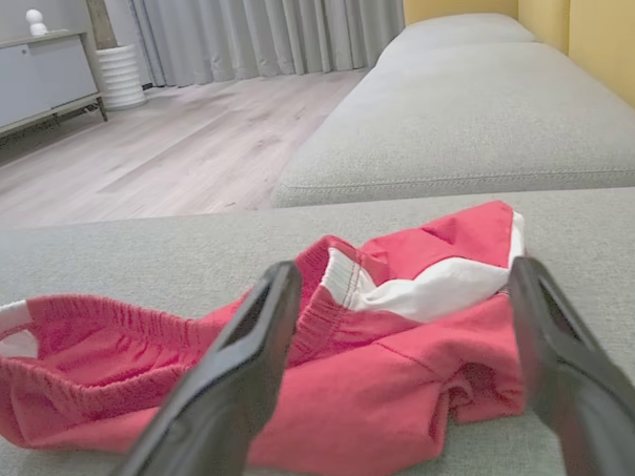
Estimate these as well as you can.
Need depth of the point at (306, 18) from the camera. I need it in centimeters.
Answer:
358.2 cm.
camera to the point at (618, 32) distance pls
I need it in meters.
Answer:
0.934 m or so.
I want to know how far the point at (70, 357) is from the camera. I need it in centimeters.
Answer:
About 26.6 cm.
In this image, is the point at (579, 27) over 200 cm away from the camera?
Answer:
nope
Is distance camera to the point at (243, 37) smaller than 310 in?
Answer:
yep
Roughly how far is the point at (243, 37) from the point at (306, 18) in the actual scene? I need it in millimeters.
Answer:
roughly 478 mm
